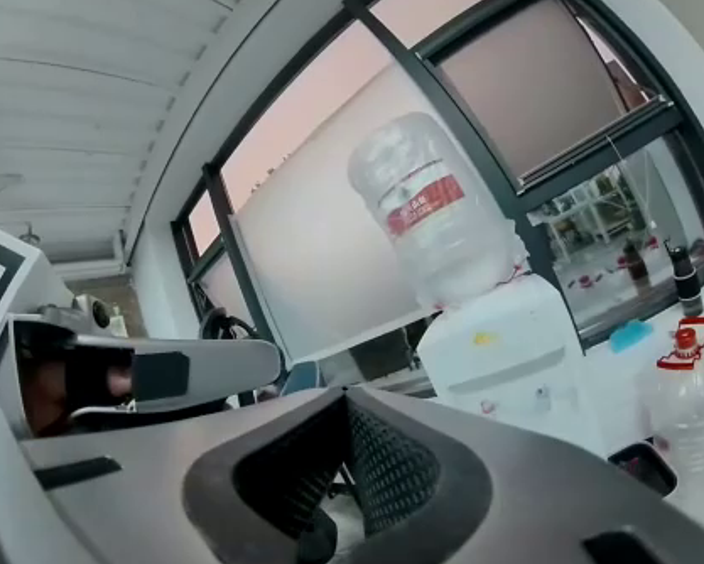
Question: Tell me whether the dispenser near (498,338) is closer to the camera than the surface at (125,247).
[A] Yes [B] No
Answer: A

